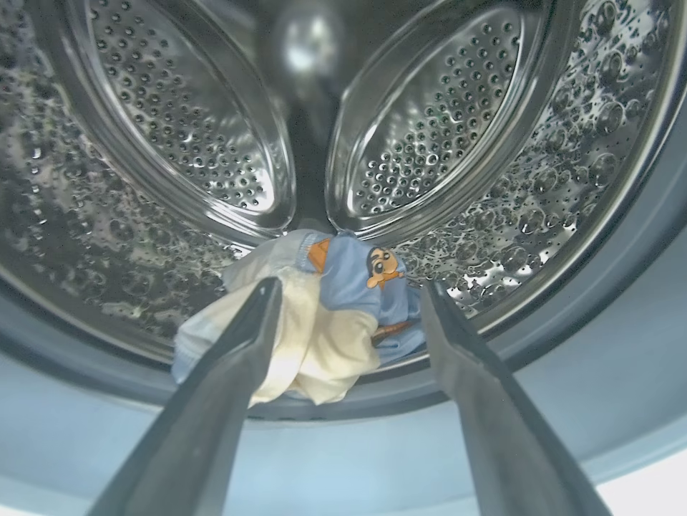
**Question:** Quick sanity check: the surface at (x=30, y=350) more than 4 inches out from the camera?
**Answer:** Yep

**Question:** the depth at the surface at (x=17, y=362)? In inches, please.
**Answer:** About 7.3 inches

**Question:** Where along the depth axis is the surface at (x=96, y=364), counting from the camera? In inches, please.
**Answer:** About 8.4 inches

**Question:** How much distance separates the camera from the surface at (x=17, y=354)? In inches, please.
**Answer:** About 7.4 inches

